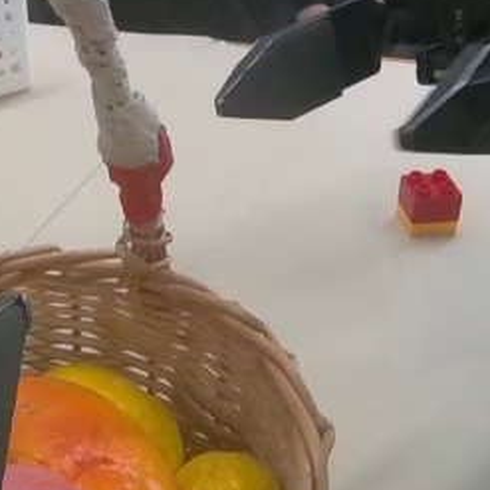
**Question:** narrower than 0.02 m, the small red cube at pixel (429, 199)?
[a] No [b] Yes
**Answer:** [a] No

**Question:** Quick one: depth of the small red cube at pixel (429, 199)?
[a] 2.201 m [b] 0.486 m [c] 1.035 m [d] 4.682 m
**Answer:** [b] 0.486 m

